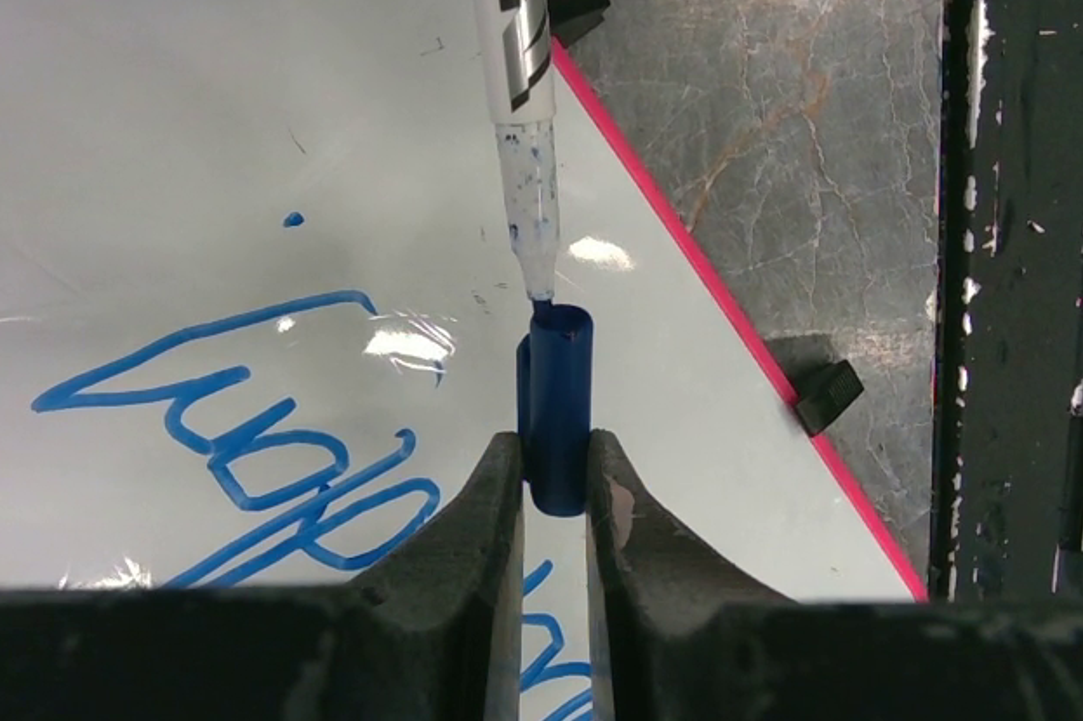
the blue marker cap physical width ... 1.3 centimetres
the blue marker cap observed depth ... 13.0 centimetres
